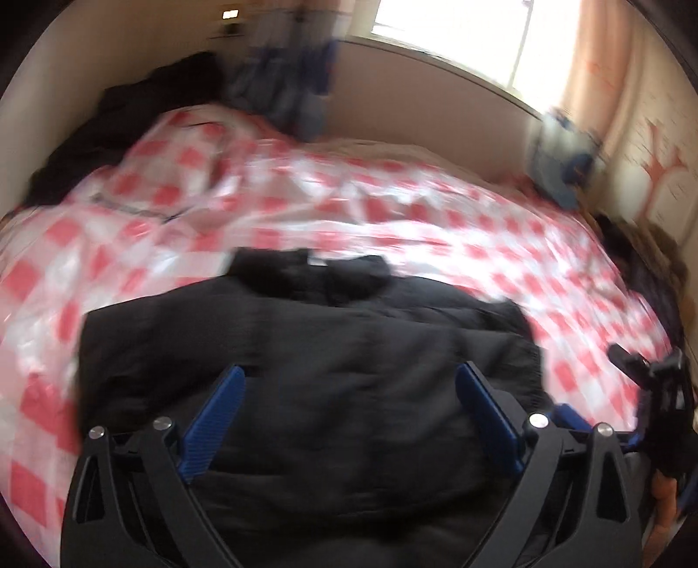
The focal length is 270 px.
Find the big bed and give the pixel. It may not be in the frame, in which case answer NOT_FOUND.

x=436, y=209

